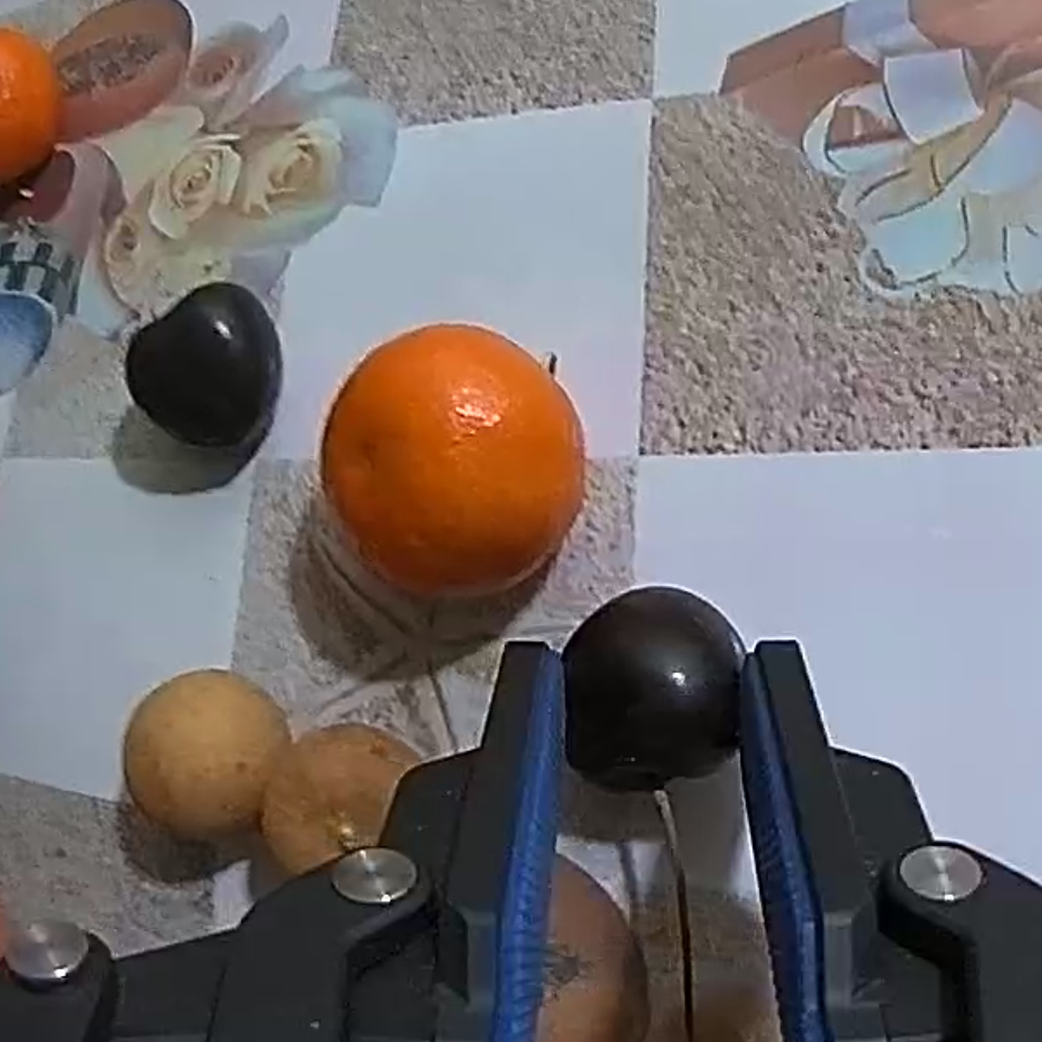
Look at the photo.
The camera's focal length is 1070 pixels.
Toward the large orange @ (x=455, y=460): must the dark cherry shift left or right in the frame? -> left
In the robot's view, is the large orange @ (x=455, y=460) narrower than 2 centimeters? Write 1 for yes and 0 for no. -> 0
